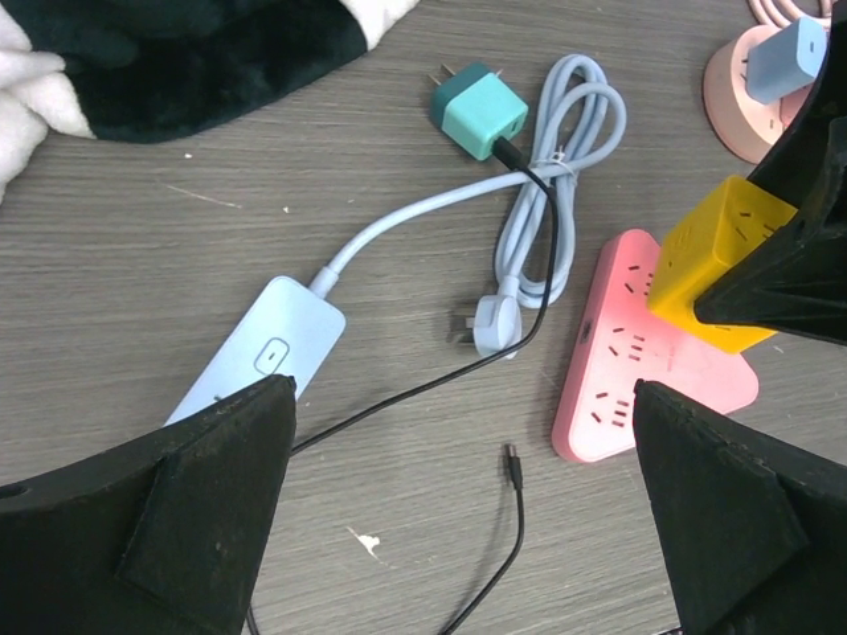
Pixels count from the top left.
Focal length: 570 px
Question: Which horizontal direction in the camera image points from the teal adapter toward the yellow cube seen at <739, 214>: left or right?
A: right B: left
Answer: A

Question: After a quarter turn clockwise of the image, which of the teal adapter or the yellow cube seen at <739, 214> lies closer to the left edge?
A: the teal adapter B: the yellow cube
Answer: B

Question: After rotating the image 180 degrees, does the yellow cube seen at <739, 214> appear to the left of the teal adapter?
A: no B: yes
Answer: B

